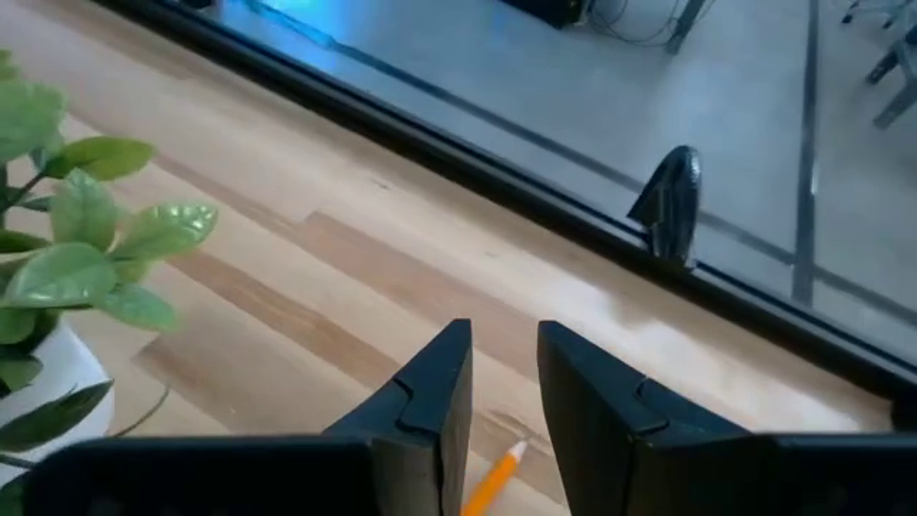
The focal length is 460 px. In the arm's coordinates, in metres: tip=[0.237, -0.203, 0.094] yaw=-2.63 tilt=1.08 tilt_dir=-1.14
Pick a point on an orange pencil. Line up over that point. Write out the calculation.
Orange pencil: at (492, 485)
Spot straight below the gripper: (448, 479)
Gap right in the image ~ 0.019 m
Gap up in the image ~ -0.001 m
Image right, in the arm's axes = (cos(yaw), sin(yaw)) = (cos(-2.63), sin(-2.63)) = (-0.872, -0.490)
Image up, in the arm's axes = (-sin(yaw), cos(yaw)) = (0.490, -0.872)
Move = gap right * image right + gap up * image up = 0.019 * (-0.872, -0.490) + (-0.001) * (0.490, -0.872) = (-0.017, -0.008) m
Goal = tip + move = (0.237, -0.203) + (-0.017, -0.008) = (0.220, -0.211) m
Distance to move = sqrt((-0.017)**2 + (-0.008)**2) = 0.019 m
Lined up before the move (within 0.02 m)? 0.019 < 0.02, so yes
